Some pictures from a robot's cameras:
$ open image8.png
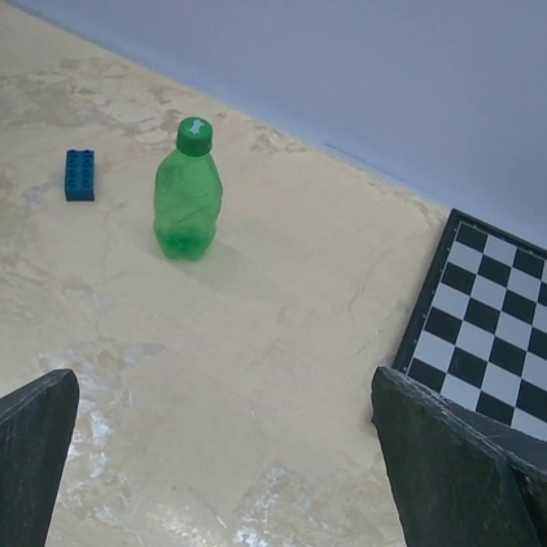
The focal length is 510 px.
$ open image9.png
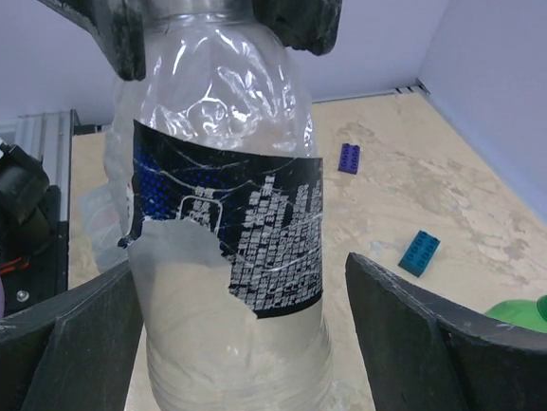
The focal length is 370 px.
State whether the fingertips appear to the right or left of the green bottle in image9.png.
left
